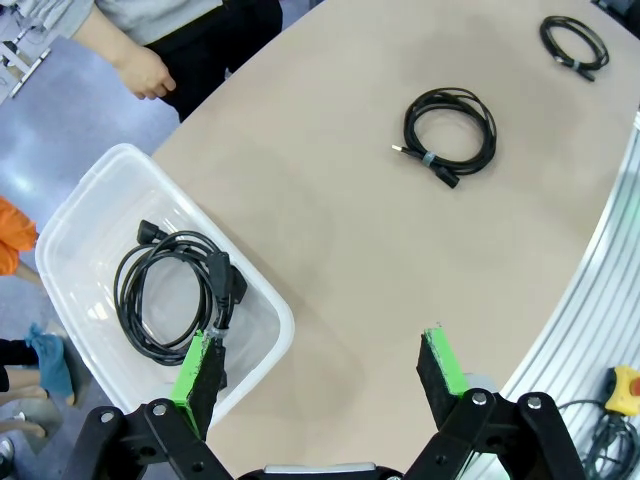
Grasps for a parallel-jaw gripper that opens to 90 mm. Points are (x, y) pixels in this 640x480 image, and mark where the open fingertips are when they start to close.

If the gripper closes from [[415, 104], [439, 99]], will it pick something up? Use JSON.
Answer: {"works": false, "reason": "too_narrow"}

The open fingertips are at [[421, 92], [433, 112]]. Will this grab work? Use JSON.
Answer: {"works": true}

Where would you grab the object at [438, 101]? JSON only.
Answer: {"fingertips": [[474, 143], [499, 155]]}

